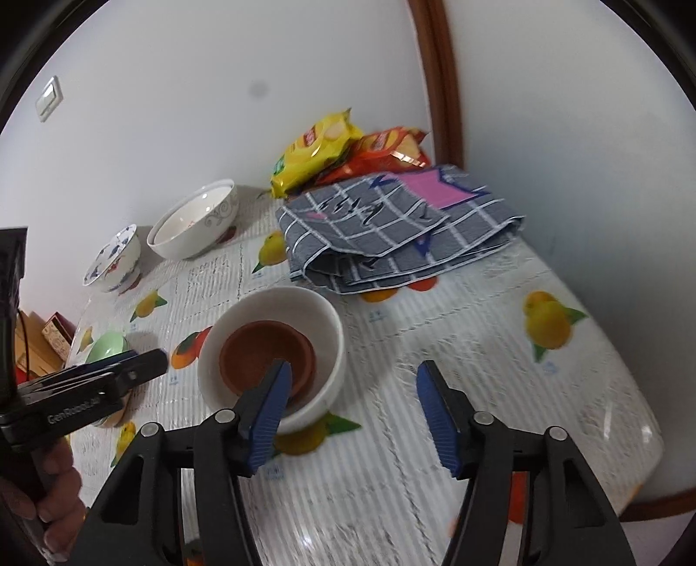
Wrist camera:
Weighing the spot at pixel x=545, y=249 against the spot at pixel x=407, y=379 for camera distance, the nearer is the spot at pixel x=407, y=379.
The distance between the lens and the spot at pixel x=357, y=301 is 10.7 inches.
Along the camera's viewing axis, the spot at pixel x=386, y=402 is 7.9 inches out.
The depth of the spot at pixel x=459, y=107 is 16.7 inches.
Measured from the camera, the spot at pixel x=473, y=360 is 8.1 inches away.
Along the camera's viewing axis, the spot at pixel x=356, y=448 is 7.1 inches out.
